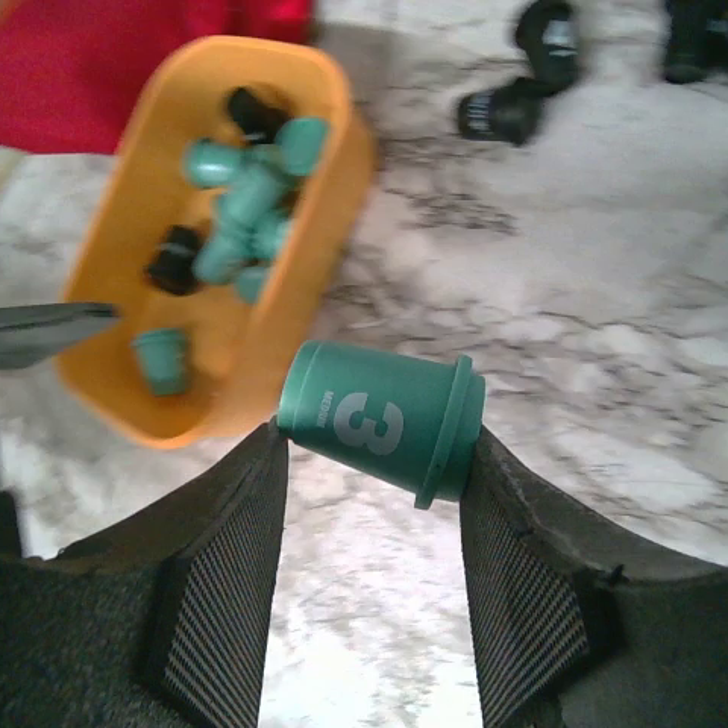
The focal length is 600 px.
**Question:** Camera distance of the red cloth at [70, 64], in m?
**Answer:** 0.420 m

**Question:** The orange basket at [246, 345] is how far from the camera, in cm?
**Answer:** 31.5 cm

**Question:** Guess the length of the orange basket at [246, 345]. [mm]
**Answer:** 240 mm

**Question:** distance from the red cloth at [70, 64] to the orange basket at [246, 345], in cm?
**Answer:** 27.4 cm

